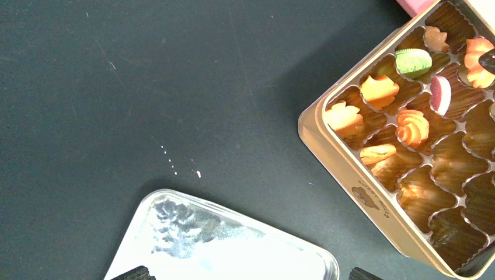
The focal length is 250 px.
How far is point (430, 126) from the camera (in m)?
0.219
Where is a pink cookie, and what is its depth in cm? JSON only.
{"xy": [441, 84], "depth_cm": 21.9}
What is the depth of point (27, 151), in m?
0.211
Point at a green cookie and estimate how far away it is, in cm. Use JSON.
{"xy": [413, 60], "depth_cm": 22.2}
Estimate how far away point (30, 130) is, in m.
0.213
